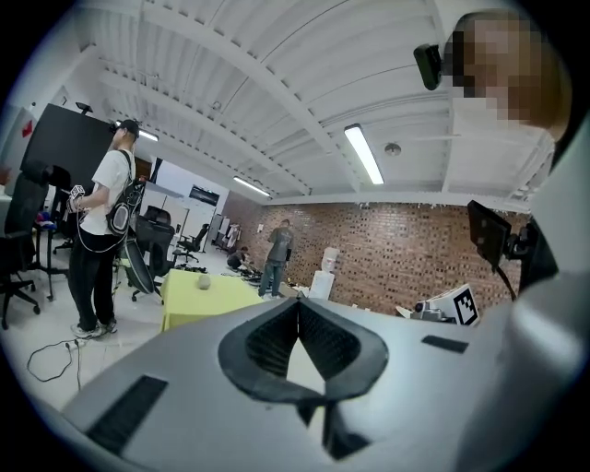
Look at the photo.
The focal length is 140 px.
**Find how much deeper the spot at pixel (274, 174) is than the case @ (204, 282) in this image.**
2.84 metres behind.

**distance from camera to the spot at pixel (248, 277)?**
3.41 metres from the camera.

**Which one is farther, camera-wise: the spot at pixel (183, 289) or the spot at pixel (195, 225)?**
The spot at pixel (195, 225) is more distant.

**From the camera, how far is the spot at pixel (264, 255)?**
Approximately 4.45 metres.

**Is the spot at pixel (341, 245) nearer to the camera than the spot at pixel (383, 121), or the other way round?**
Closer: the spot at pixel (383, 121)

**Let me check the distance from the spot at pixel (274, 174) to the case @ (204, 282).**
That's roughly 3.40 metres.

